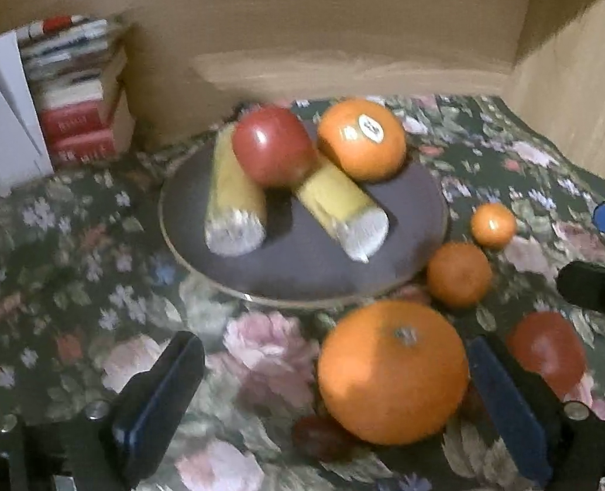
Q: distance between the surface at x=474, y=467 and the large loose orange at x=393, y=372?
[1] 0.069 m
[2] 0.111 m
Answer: 1
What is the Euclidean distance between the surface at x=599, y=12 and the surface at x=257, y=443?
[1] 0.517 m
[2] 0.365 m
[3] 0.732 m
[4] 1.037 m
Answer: 1
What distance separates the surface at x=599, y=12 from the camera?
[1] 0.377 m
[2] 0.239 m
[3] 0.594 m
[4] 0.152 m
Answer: 2
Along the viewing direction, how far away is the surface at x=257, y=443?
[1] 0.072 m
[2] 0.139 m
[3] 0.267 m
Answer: 2
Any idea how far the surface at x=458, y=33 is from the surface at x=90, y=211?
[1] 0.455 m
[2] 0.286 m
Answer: 1
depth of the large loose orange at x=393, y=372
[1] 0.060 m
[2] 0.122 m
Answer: 2
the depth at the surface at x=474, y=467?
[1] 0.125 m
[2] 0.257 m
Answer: 1
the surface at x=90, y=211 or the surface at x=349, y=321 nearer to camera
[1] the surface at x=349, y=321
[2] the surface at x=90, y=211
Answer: 1
